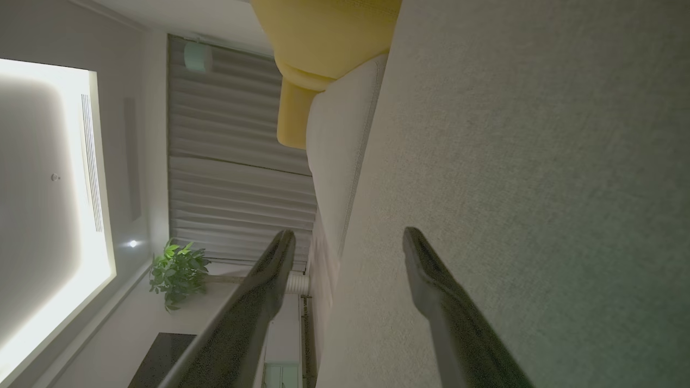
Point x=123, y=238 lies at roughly three hundred twenty-six centimetres from the camera.
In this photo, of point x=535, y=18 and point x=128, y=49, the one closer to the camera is point x=535, y=18.
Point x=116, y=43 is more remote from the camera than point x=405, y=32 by two hundred forty-six centimetres.
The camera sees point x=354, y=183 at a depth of sixty-eight centimetres.
